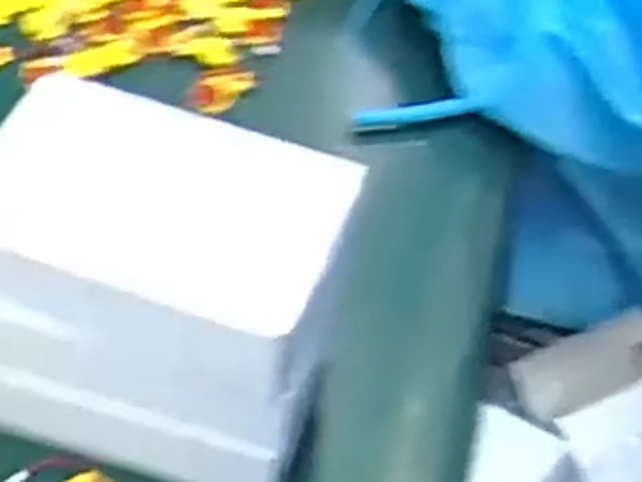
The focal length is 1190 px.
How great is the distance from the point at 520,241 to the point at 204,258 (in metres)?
0.495

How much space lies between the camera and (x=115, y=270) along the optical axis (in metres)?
0.424

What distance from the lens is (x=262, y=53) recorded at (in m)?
0.701

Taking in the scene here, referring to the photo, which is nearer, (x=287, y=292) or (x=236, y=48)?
(x=287, y=292)

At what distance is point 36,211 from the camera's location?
43.2cm

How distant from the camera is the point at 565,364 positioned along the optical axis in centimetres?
73.9

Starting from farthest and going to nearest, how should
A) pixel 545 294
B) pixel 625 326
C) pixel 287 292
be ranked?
1. pixel 545 294
2. pixel 625 326
3. pixel 287 292

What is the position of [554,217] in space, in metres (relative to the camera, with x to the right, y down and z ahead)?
(0.162, -0.017, 0.872)

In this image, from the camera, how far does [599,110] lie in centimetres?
66.1

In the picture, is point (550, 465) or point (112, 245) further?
point (550, 465)

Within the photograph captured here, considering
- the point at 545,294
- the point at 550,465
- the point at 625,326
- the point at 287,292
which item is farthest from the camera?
the point at 545,294

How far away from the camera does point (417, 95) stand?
68.4cm

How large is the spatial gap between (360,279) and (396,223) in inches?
1.67

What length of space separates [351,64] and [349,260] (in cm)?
15.8

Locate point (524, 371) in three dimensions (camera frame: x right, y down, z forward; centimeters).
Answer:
(12.0, 7.8, 73.9)

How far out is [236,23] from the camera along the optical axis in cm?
71.1

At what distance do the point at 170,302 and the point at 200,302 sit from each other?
0.011 m

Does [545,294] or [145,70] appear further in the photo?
[545,294]

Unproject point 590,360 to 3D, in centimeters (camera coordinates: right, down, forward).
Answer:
(15.9, 7.1, 74.2)

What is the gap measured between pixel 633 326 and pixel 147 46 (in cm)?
34.2

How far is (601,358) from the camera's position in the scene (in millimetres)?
742

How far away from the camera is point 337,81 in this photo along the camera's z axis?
27.02 inches

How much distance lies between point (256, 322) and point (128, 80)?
0.998 ft
